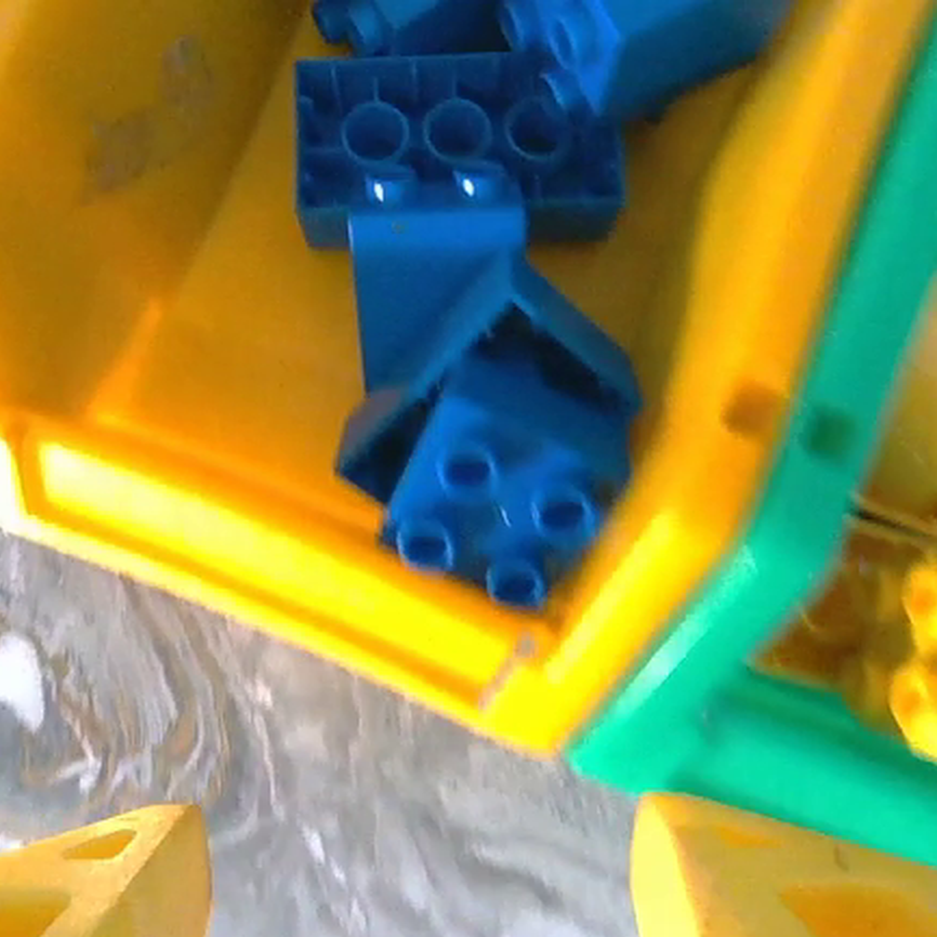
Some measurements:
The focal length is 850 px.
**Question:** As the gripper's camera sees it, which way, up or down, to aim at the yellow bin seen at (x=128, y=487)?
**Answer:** Up.

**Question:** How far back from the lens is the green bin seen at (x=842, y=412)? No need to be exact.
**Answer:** 104 mm.

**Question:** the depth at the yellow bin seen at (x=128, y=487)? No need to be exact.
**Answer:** 143 mm.

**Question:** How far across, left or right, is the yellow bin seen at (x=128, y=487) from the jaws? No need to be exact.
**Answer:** Left: 49 mm.

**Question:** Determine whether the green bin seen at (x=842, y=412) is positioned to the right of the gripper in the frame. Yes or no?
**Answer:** Yes.

